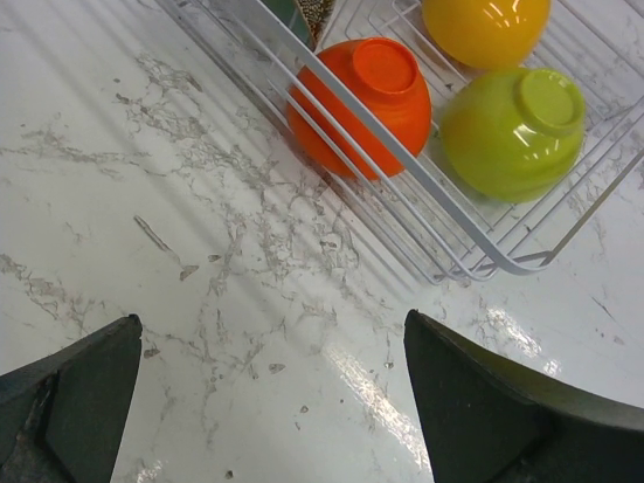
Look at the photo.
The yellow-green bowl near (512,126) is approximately 10 cm in width.
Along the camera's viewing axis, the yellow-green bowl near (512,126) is 32 cm out.
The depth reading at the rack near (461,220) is 34 cm.
